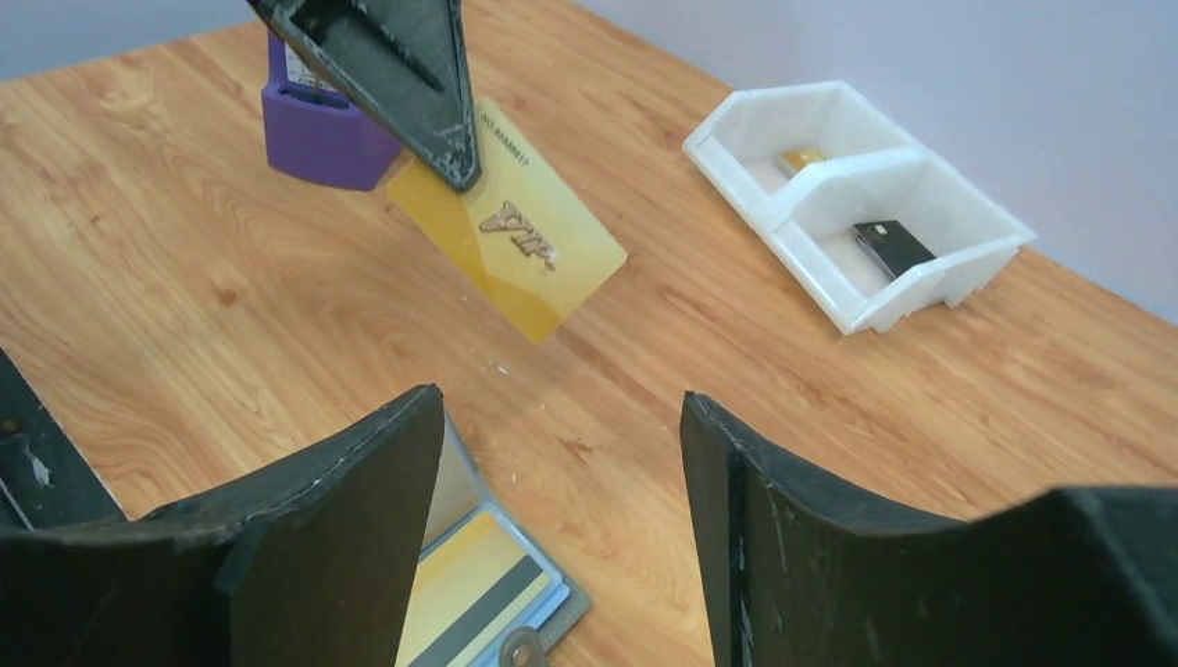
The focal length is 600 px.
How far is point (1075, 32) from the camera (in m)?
0.491
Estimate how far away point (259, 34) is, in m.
0.631
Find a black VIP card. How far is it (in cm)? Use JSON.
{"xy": [885, 239], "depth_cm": 54.6}
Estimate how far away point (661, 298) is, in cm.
47.4
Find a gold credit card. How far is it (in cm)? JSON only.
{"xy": [529, 243], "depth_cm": 23.6}
